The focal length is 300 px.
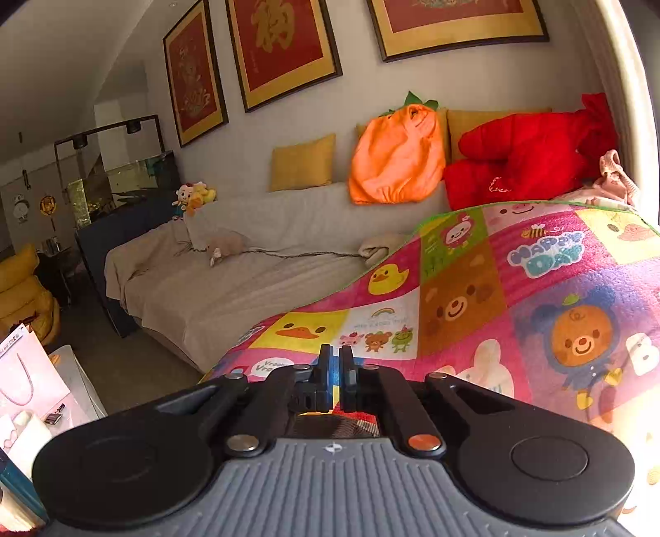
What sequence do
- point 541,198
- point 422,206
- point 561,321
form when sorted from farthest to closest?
point 422,206 > point 541,198 > point 561,321

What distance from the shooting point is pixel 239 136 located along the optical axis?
1666 mm

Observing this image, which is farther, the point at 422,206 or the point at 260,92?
the point at 260,92

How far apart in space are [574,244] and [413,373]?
0.344 metres

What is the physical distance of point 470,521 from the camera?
0.035 m

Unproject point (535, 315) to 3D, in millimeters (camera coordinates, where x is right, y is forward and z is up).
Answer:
(272, 349, -49)

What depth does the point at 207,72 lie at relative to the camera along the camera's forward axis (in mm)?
1576

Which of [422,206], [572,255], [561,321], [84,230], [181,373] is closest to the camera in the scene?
[561,321]

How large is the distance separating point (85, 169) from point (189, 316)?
11.964 ft

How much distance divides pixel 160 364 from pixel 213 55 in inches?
76.79

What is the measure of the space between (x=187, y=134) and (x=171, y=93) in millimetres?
431

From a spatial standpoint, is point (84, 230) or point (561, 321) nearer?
point (561, 321)

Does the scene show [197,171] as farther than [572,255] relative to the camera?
Yes

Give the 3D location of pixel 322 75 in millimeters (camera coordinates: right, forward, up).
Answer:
(-51, 1199, 942)

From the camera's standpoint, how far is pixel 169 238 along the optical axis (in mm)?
1945

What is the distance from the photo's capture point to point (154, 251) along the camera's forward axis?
1.850 m

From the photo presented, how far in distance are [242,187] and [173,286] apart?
0.814 meters

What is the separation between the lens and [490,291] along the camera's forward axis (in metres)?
0.450

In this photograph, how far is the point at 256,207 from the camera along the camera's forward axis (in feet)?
5.061

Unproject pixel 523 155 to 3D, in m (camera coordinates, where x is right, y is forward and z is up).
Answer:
(0.482, 0.624, 0.312)

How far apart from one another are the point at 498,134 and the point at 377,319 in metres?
0.607

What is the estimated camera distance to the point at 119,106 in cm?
245.6

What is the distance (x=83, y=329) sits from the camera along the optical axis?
2137 millimetres
